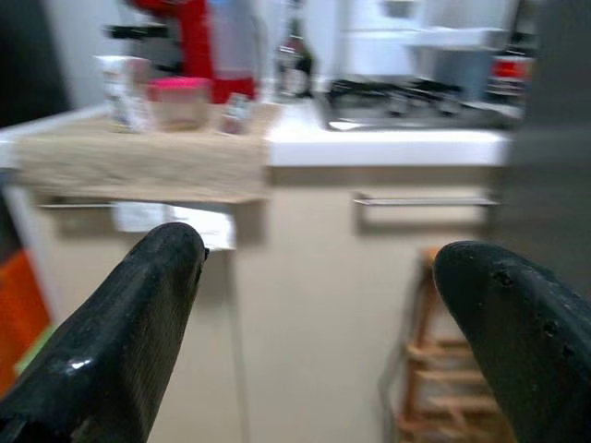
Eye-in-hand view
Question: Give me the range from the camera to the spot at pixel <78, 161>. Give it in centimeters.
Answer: Around 44.7 cm.

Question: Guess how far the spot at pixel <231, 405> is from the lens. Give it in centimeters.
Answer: Around 68.1 cm.

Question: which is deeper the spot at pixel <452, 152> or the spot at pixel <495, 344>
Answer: The spot at pixel <452, 152>.

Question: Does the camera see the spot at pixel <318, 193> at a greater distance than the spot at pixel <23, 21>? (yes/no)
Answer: No.

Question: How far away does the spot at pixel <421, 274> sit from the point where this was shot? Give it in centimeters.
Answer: Around 55.3 cm.

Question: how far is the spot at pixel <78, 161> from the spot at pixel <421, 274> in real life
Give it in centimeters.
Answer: Around 48.5 cm.

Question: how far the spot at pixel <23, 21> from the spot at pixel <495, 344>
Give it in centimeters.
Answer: Around 111.9 cm.

